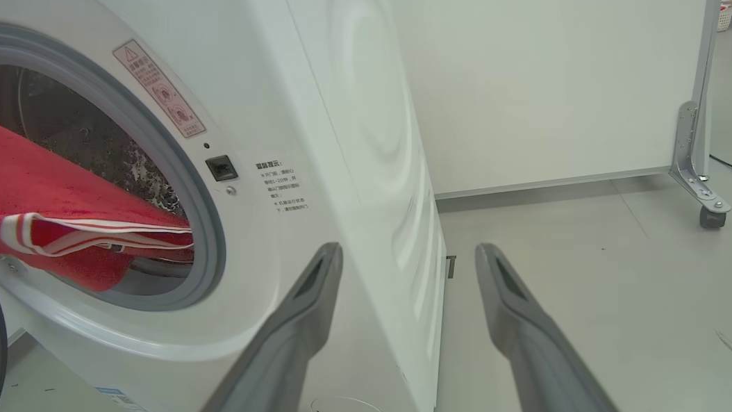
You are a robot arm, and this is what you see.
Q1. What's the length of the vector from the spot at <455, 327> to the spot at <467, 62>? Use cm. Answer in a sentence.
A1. The direct distance between the spot at <455, 327> and the spot at <467, 62> works out to 53.6 cm.

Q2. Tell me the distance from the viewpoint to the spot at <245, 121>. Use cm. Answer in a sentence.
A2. From the viewpoint of this photo, the spot at <245, 121> is 24.7 cm away.

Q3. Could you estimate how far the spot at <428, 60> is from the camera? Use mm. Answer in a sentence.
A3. The camera sees the spot at <428, 60> at a depth of 723 mm.

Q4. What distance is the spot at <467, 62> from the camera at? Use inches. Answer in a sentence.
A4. The spot at <467, 62> appears at a camera distance of 27.8 in.

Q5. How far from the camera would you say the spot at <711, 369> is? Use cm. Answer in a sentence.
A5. The spot at <711, 369> sits 40.9 cm from the camera.

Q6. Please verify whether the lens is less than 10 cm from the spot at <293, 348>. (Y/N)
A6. Y

